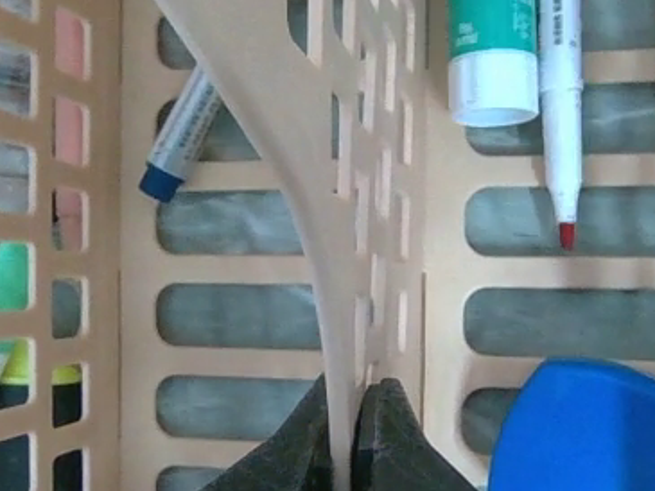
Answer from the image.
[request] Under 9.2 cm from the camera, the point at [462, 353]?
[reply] no
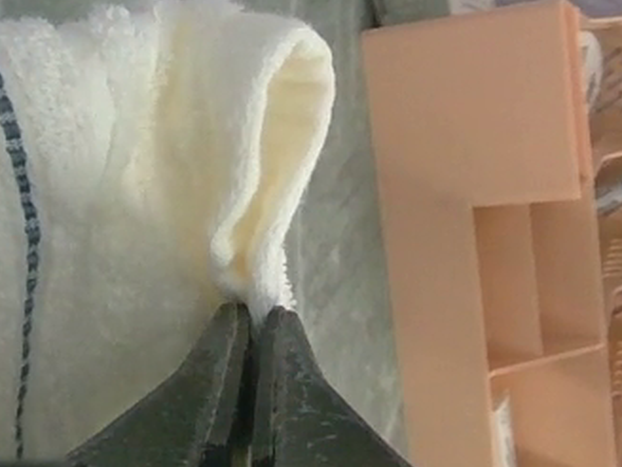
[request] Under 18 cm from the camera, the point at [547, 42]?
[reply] no
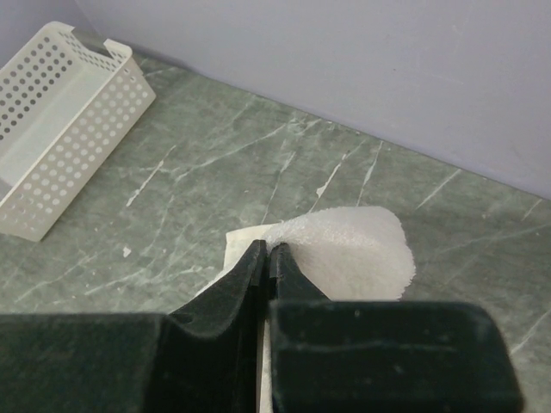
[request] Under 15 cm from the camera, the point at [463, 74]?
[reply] no
